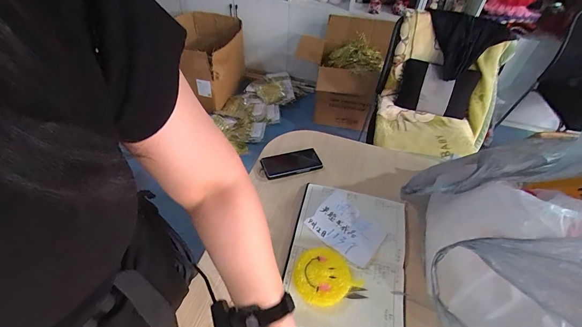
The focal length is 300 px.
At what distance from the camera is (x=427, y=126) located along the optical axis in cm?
144.4

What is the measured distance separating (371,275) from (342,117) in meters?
1.423

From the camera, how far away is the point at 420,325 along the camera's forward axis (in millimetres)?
618

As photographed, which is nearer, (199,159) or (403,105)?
(199,159)

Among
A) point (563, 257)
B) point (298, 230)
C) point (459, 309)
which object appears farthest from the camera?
point (298, 230)

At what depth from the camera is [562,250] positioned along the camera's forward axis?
15.84 inches

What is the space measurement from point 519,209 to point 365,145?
0.517 m

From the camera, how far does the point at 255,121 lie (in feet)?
6.229

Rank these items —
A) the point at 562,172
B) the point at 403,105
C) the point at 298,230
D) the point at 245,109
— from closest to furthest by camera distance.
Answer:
the point at 562,172
the point at 298,230
the point at 403,105
the point at 245,109

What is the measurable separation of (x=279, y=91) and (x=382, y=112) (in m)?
0.856

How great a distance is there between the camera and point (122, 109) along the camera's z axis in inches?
8.84

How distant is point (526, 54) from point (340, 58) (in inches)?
42.08

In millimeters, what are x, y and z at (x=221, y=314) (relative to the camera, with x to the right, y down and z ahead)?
(-92, 200, 404)

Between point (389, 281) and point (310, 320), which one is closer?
point (310, 320)

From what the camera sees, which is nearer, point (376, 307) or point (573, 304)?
point (573, 304)

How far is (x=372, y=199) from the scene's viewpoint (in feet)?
2.573

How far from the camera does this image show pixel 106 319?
12.44 inches

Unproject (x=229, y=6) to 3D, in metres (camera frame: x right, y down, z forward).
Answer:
(-0.447, -1.136, 2.200)

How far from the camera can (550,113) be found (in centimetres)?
213.1

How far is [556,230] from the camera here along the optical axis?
1.341ft

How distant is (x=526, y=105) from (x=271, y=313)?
2441 millimetres

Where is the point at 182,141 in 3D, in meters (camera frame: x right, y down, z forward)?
(-0.118, -0.024, 0.332)

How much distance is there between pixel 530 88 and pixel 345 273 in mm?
2122
